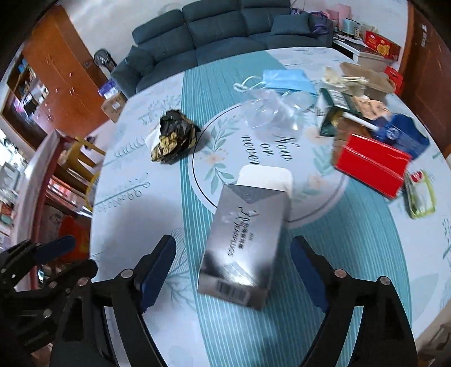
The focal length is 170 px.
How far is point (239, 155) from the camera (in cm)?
23.3
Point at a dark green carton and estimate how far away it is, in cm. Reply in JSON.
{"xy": [333, 113], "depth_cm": 17.5}
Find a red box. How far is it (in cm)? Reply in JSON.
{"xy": [368, 164], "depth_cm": 15.0}
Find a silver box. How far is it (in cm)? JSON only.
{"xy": [244, 240], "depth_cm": 14.2}
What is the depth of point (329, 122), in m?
0.19
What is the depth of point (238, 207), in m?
0.15
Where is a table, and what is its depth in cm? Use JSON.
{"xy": [168, 324], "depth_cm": 15.4}
